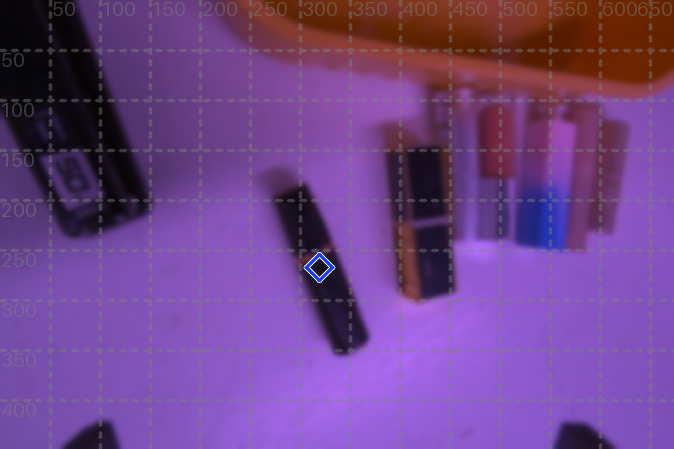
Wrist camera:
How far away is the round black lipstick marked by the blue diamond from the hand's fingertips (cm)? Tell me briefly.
Something like 11.1cm.
